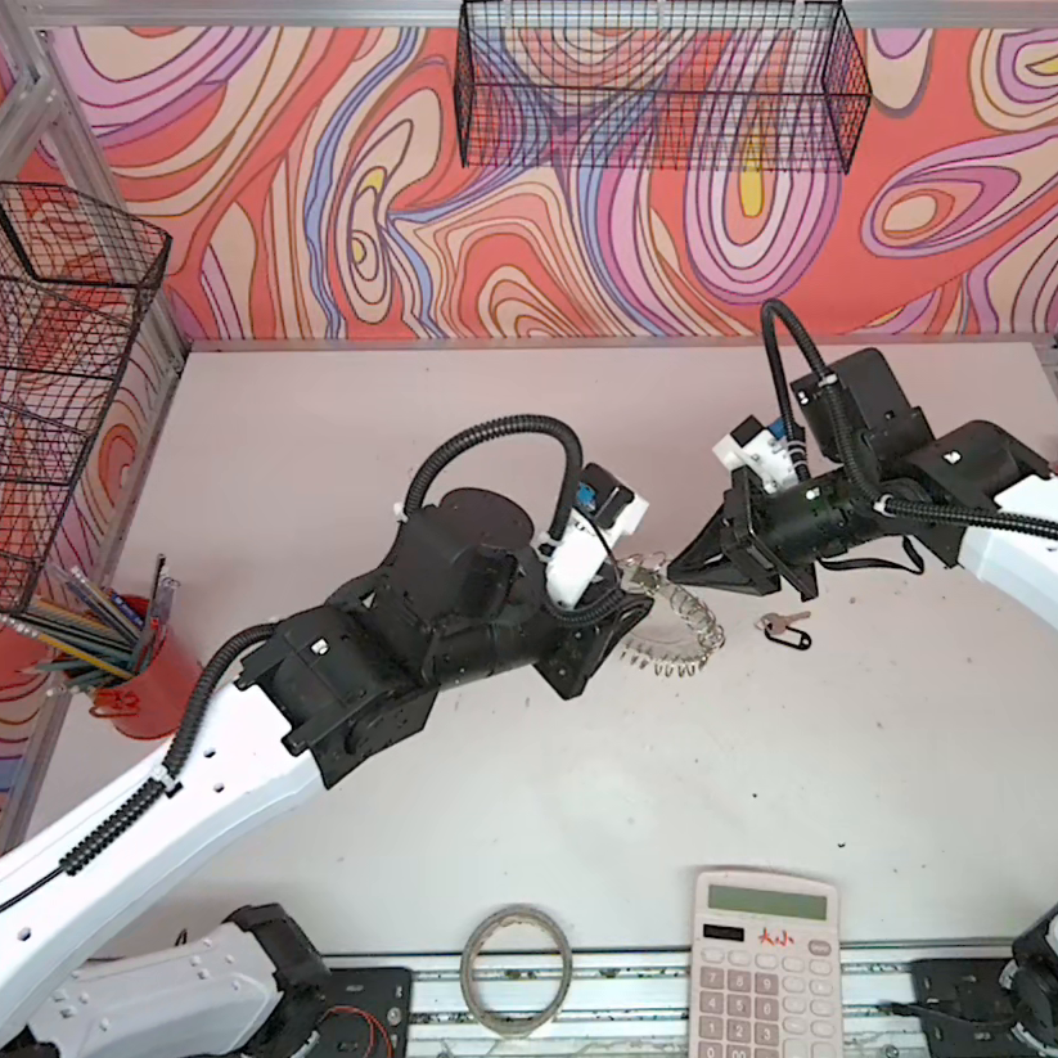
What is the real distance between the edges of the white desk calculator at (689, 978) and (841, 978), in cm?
12.0
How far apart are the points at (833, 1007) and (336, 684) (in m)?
0.52
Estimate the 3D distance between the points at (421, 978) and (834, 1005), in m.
0.33
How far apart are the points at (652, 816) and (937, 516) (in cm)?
43.8
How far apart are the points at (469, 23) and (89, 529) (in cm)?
69.7
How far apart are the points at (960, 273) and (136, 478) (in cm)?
106.7
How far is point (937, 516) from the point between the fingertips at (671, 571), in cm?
24.1
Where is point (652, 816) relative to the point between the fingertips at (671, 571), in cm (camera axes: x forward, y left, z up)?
10.1, 0.9, -23.6
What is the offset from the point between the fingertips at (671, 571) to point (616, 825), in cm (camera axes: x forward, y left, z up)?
10.3, 4.1, -24.5
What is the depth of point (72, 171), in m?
1.04
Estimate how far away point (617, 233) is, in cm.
116.1
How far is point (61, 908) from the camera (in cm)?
41.2
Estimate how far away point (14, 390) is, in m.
0.94
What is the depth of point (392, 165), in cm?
109.1
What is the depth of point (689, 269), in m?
1.21
